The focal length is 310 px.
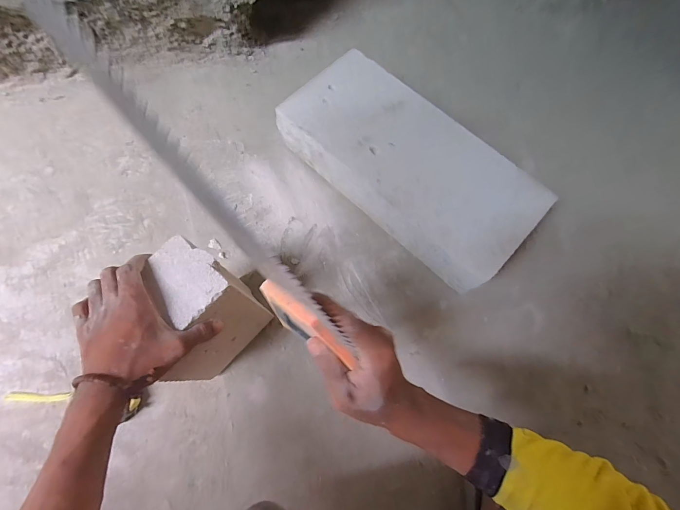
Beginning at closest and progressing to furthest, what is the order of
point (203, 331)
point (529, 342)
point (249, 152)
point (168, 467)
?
point (203, 331), point (168, 467), point (529, 342), point (249, 152)

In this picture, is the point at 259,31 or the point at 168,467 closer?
the point at 168,467

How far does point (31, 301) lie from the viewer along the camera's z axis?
1.791 ft

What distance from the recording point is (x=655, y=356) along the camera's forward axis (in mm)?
532

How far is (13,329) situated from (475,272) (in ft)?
2.51

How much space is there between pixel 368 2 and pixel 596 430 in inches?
40.08

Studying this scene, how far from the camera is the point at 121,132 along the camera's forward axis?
25.89 inches

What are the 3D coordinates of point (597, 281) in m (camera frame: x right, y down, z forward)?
(0.462, 0.048, 0.561)

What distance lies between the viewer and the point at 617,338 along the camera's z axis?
1.770 ft

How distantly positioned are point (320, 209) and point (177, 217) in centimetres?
26.9

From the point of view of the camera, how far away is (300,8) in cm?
78.7

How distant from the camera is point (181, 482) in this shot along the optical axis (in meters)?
0.47

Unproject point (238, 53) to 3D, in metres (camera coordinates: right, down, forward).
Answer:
(-0.227, -0.454, 0.706)

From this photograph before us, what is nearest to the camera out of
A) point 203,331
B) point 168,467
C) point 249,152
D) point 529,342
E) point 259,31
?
point 203,331

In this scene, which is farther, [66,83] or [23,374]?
[66,83]

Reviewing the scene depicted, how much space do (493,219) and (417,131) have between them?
19.6cm

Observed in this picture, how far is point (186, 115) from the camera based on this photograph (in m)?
0.70

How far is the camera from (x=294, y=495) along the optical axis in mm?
469

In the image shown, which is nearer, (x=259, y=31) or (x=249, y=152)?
(x=249, y=152)

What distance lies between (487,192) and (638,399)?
421mm

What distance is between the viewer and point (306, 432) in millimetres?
494

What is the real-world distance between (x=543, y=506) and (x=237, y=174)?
0.66 m

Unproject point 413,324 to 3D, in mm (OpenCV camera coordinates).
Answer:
(128, 122, 547)
